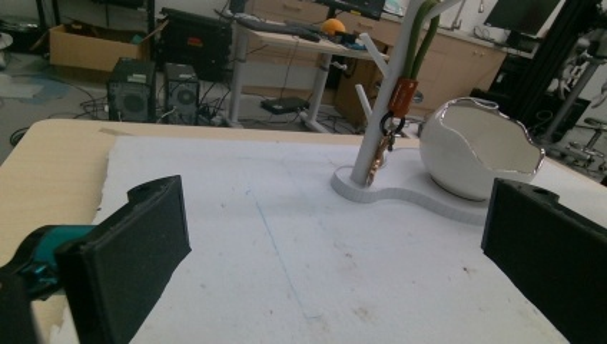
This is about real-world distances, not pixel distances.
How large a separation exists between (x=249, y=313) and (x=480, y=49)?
11.955 feet

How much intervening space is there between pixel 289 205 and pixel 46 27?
291.5 cm

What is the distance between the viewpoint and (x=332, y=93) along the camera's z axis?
2.78m

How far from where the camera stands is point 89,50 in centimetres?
194.5

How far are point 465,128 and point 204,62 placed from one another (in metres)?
2.54

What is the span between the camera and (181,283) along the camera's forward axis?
0.21 m

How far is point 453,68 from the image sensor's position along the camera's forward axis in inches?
121.38

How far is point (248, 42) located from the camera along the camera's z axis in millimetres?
1672

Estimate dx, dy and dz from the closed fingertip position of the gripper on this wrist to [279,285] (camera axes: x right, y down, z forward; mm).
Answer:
(-27, 75, 111)

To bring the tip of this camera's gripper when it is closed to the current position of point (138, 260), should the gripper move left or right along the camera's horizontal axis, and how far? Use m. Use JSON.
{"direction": "left", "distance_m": 0.045}

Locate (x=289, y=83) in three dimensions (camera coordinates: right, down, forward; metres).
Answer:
(-0.092, -0.578, 2.042)

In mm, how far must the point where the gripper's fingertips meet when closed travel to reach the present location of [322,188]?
238

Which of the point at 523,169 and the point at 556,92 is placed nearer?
the point at 523,169

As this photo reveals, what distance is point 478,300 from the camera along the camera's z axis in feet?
0.84

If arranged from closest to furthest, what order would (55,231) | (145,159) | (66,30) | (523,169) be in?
(55,231), (145,159), (523,169), (66,30)

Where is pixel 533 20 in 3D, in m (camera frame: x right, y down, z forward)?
(2.400, -1.580, 3.226)

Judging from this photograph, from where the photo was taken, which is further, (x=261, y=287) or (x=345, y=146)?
(x=345, y=146)

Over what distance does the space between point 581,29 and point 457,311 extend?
150.2 cm

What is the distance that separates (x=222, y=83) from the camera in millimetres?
2686

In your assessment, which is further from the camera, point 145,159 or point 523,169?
point 523,169

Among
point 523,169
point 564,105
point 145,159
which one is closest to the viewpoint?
point 145,159

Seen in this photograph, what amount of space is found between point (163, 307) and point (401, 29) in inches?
11.39

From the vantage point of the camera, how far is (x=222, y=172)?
33.4 centimetres

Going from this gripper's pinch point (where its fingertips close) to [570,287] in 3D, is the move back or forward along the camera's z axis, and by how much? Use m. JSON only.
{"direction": "back", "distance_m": 0.051}

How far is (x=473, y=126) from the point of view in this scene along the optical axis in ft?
1.33

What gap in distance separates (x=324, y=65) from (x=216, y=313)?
197.9 cm

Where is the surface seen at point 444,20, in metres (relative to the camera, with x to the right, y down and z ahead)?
(1.487, -1.598, 3.267)
